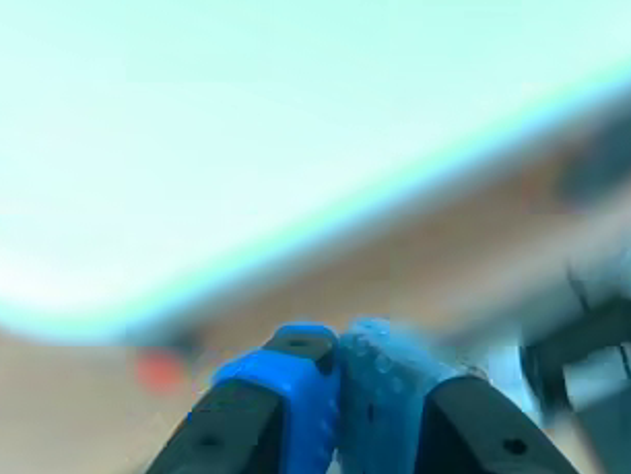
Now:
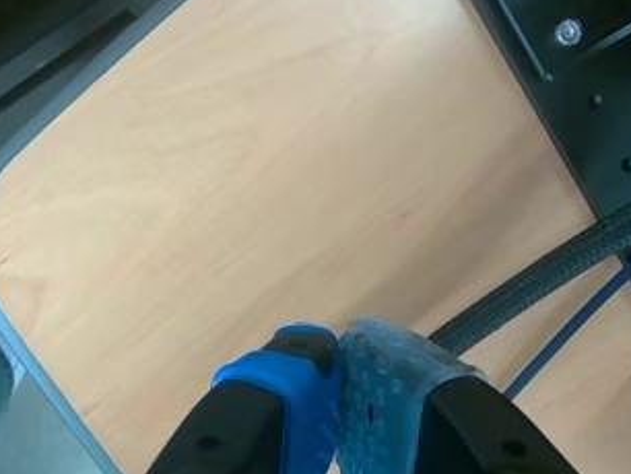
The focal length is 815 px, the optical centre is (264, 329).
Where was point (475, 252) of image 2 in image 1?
out of view
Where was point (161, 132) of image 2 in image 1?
out of view
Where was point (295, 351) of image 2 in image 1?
on the gripper
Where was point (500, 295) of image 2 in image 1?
out of view
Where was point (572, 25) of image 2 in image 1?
out of view
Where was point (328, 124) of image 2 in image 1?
out of view
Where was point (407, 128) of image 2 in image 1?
out of view
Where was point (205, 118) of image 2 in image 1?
out of view
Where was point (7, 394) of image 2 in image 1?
out of view
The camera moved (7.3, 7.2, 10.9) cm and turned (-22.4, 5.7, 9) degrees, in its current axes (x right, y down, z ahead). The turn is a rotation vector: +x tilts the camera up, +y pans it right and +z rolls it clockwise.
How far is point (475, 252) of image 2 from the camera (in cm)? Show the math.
In image 1: out of view, so can't triangulate
Depth ≈ 34.7 cm
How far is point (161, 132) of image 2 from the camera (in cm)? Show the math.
In image 1: out of view, so can't triangulate
Depth ≈ 33.6 cm
